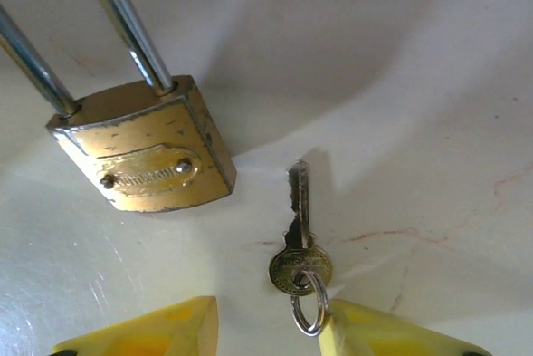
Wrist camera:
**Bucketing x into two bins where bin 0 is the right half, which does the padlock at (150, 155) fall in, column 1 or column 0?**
Column 1.

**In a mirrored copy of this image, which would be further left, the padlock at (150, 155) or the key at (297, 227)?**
The key.

